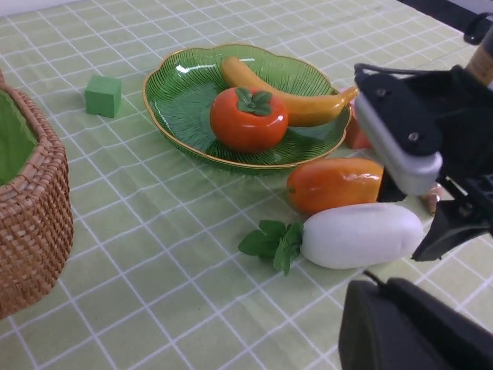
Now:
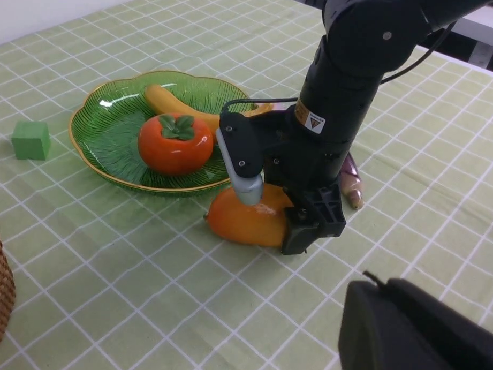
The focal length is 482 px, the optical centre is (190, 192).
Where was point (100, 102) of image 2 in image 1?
[176, 67]
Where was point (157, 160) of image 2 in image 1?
[228, 133]
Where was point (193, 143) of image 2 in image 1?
[268, 120]
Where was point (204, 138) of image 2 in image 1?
[280, 117]
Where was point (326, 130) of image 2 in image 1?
moved
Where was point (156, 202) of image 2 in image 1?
[220, 175]
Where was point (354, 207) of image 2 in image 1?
[431, 213]
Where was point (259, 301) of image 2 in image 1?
[320, 292]
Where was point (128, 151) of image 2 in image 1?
[197, 121]
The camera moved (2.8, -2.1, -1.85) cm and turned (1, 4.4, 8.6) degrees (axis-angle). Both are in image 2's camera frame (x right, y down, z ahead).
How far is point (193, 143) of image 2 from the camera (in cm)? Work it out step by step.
Same point in image 1: (268, 120)
Lens distortion: small
Without the rotation = (268, 120) rotated by (-1, -4.4, -8.6) degrees = (220, 121)
Disparity in x = 220 - 193 = 27 px
Pixels from centre = 220 - 190 = 30 px
Depth = (focal length · move right - pixels from centre · move ahead) / disparity = (482 · 2.8 - 30 · (-1.85)) / 27 = (1349.6 - (-55.5)) / 27 = 1405.1 / 27 = 52.0 cm
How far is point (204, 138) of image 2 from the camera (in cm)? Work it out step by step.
Same point in image 1: (280, 117)
Lens distortion: small
Without the rotation = (280, 117) rotated by (-1, -4.4, -8.6) degrees = (231, 117)
Disparity in x = 231 - 204 = 27 px
Pixels from centre = 231 - 190 = 41 px
Depth = (focal length · move right - pixels from centre · move ahead) / disparity = (482 · 2.8 - 41 · (-1.85)) / 27 = (1349.6 - (-75.85)) / 27 = 1425.45 / 27 = 52.8 cm
